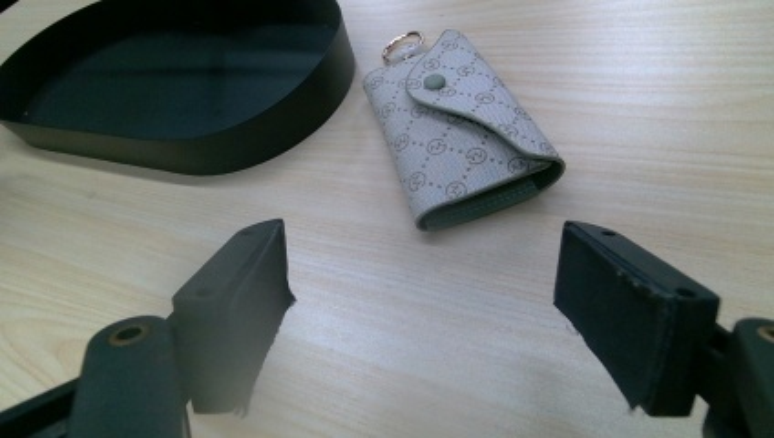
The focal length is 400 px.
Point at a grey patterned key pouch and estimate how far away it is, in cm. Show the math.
Pixel: (479, 161)
Edges: (390, 146), (514, 98)
Span in pixels = sqrt((514 - 390)^2 + (146 - 98)^2) = 133 px
Actual span ≈ 6.0 cm
Depth = focal length * actual span / span in pixels = 400 * 6.0 / 133 = 18.0 cm
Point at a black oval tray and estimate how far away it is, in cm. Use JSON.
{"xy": [183, 86], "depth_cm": 28.7}
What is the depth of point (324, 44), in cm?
27.3
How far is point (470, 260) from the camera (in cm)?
16.5
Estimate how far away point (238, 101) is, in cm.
26.1
